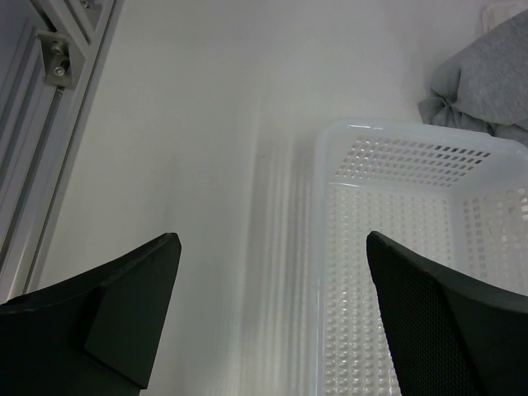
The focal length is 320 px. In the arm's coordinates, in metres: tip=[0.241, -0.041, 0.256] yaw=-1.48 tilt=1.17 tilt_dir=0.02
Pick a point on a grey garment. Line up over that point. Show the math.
Grey garment: pixel (479, 87)
Spot straight below the gripper: (238, 273)
Offset right in the picture ≈ 0.306 m
Offset up in the picture ≈ 0.235 m
Picture right, in the arm's axes = (cos(yaw), sin(yaw)) = (cos(-1.48), sin(-1.48)) = (0.091, -0.996)
Picture up, in the arm's axes = (-sin(yaw), cos(yaw)) = (0.996, 0.091)
Move = offset right × picture right + offset up × picture up = 0.306 × (0.091, -0.996) + 0.235 × (0.996, 0.091) = (0.262, -0.283) m
New position = tip + move = (0.241, -0.041) + (0.262, -0.283) = (0.503, -0.324) m
Length of the move = √(0.262² + (-0.283)²) = 0.386 m
Lined up before moving (within 0.02 m)? 0.386 ≥ 0.02, so no
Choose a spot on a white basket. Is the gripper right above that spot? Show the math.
White basket: pixel (442, 190)
Spot straight below the gripper: (238, 273)
Offset right in the picture ≈ 0.271 m
Offset up in the picture ≈ 0.110 m
Picture right, in the arm's axes = (cos(yaw), sin(yaw)) = (cos(-1.48), sin(-1.48)) = (0.091, -0.996)
Picture up, in the arm's axes = (-sin(yaw), cos(yaw)) = (0.996, 0.091)
Move = offset right × picture right + offset up × picture up = 0.271 × (0.091, -0.996) + 0.110 × (0.996, 0.091) = (0.134, -0.260) m
New position = tip + move = (0.241, -0.041) + (0.134, -0.260) = (0.375, -0.301) m
Length of the move = √(0.134² + (-0.260)²) = 0.292 m
Lined up (within 0.02 m)? 0.292 ≥ 0.02, so no
